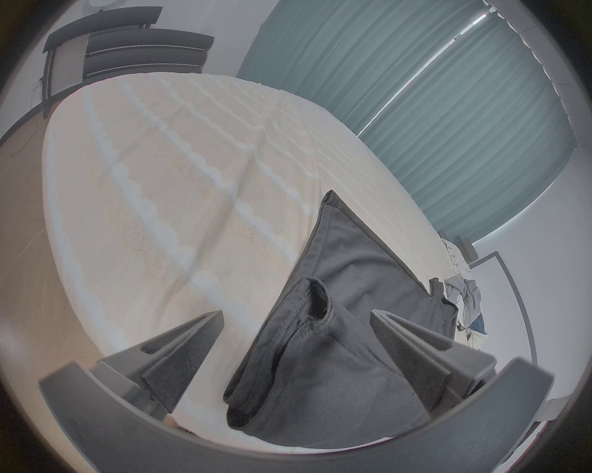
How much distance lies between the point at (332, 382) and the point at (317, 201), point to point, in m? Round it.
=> 0.22 meters.
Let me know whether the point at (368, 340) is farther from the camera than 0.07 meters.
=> Yep.
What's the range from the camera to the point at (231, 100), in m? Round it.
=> 0.28 meters.
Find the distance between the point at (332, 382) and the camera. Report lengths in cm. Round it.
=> 11 centimeters.
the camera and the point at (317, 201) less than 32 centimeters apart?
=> Yep.
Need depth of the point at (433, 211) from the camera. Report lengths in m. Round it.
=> 1.34 meters.
